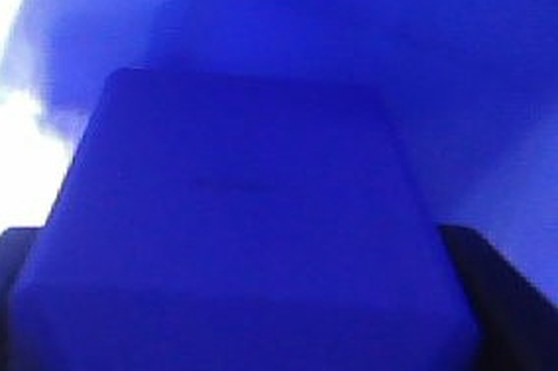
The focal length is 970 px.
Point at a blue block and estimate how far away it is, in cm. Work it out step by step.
Pixel: (240, 315)
Endpoints: (10, 315), (470, 315)
Size in pixels = 470 - 10 = 460 px
True size ≈ 4.1 cm
Depth = focal length · true size / size in pixels = 970 · 4.1 / 460 = 8.6 cm
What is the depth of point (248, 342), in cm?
8.3
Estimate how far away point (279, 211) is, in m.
0.098
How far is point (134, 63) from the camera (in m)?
0.181
